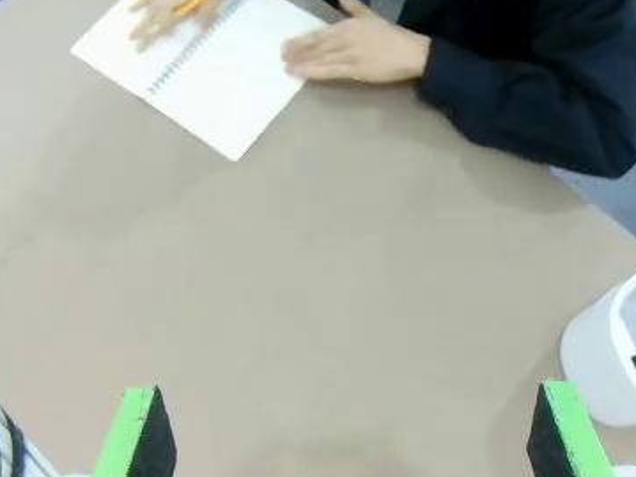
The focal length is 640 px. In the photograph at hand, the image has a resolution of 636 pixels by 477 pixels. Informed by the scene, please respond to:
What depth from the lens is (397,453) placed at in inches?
23.18

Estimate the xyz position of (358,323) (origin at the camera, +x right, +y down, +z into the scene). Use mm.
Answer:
(39, 84, 634)

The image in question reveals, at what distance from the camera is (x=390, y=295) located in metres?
0.64

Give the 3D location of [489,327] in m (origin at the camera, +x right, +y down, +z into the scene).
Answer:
(0.171, 0.089, 0.628)

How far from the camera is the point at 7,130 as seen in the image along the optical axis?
2.369 feet

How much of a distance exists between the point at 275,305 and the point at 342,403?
117 mm

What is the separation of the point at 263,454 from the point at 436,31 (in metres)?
0.53

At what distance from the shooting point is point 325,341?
2.062 feet

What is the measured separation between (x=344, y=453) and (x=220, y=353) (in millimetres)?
154

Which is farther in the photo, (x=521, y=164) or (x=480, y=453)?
(x=521, y=164)

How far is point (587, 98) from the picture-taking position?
623mm

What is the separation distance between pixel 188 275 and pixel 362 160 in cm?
22.1

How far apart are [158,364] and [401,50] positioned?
41.2 cm

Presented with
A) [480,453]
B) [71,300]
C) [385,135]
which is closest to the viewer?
[480,453]

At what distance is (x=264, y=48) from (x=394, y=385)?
0.41m

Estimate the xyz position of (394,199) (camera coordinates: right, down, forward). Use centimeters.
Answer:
(8.0, -4.1, 67.8)

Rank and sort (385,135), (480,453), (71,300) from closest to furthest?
(480,453)
(71,300)
(385,135)

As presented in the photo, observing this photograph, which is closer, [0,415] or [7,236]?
[7,236]

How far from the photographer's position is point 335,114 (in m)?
0.71

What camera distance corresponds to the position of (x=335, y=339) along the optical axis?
2.063 feet

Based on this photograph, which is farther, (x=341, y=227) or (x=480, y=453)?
(x=341, y=227)

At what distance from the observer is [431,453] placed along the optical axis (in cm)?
58.7

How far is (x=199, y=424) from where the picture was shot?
1.980 feet
